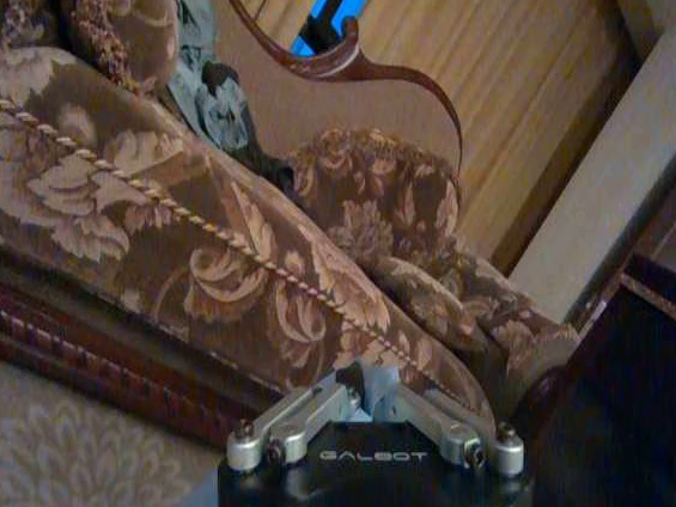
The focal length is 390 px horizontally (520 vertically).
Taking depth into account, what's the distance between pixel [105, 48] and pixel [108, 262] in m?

0.26

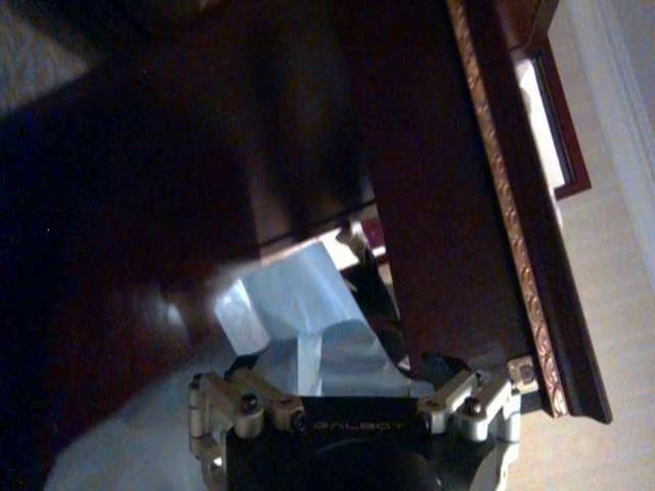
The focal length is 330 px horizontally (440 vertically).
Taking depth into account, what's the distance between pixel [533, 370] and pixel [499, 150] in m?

0.17

